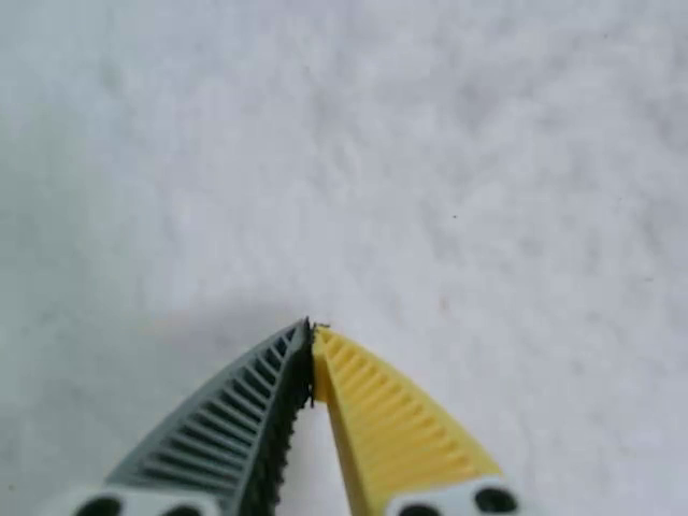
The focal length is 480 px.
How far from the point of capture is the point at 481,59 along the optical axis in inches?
5.72

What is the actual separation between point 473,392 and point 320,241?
6.0cm

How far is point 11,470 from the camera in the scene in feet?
0.45

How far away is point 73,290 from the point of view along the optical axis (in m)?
0.14

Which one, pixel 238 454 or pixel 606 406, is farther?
pixel 606 406

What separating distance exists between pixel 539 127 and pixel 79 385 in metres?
0.15

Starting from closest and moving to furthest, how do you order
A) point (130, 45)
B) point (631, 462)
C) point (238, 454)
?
1. point (238, 454)
2. point (631, 462)
3. point (130, 45)

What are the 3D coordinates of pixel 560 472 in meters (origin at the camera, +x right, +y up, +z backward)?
(0.057, -0.057, -0.130)

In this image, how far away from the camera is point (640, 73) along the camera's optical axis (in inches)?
5.58

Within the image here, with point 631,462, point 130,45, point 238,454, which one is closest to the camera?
point 238,454

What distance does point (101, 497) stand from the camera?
0.07 meters

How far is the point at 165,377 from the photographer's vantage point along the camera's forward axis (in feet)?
0.46

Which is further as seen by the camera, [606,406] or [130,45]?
[130,45]

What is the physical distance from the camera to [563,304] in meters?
0.14

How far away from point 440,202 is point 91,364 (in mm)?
111

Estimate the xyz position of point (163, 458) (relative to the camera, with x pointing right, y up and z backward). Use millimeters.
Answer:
(-31, -34, -83)

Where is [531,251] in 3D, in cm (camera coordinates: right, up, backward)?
(5.3, 0.2, -13.8)

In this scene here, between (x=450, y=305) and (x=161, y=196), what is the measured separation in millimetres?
91

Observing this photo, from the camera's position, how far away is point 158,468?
80mm

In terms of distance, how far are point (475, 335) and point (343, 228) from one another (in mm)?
48

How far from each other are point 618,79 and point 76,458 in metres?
0.19

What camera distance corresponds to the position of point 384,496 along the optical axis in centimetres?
7.9
